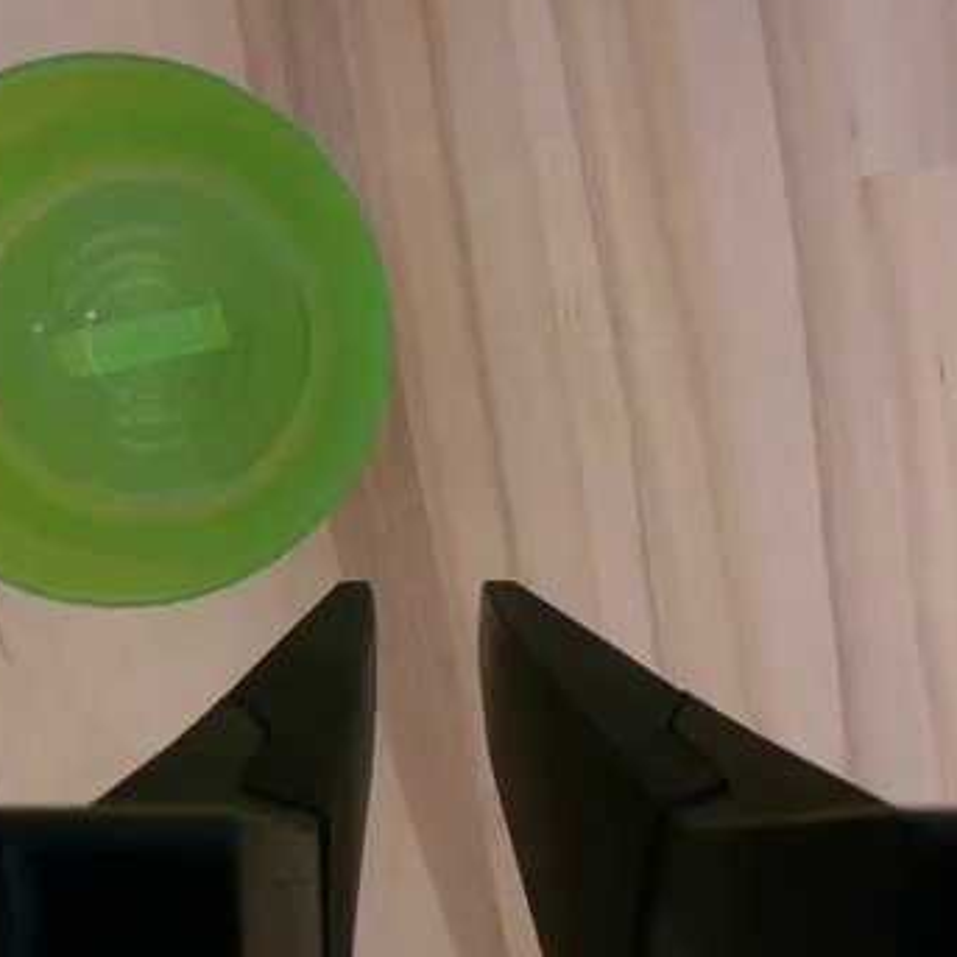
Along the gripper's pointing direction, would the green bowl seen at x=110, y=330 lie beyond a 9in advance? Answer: no
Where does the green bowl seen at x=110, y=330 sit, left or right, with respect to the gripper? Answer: left
